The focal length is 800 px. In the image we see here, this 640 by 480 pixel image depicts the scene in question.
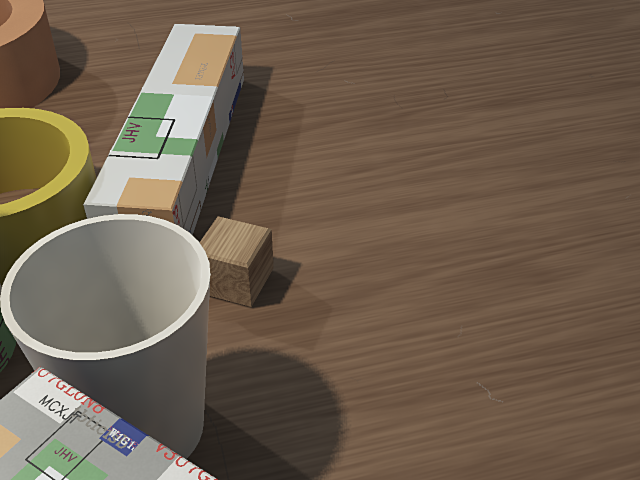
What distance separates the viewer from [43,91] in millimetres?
521

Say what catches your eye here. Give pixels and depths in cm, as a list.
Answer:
- box (174,129): 42.8 cm

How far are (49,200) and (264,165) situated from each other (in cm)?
13.8

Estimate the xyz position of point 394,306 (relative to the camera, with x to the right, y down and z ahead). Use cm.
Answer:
(3.6, 3.2, 38.6)

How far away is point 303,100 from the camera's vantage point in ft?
1.717

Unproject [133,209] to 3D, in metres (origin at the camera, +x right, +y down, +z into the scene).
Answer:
(-0.089, -0.015, 0.381)

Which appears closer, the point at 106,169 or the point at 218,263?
the point at 218,263

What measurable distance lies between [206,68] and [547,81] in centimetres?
23.1

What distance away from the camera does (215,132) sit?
46.2 centimetres

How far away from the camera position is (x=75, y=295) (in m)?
0.310

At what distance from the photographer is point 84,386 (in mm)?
262

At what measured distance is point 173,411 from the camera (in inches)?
11.44

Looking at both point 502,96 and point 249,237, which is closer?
point 249,237

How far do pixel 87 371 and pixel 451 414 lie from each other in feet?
0.519

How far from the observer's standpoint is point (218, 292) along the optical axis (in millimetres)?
385

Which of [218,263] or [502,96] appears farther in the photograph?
[502,96]

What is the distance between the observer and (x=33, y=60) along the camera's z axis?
0.504m

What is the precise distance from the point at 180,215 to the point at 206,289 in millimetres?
129
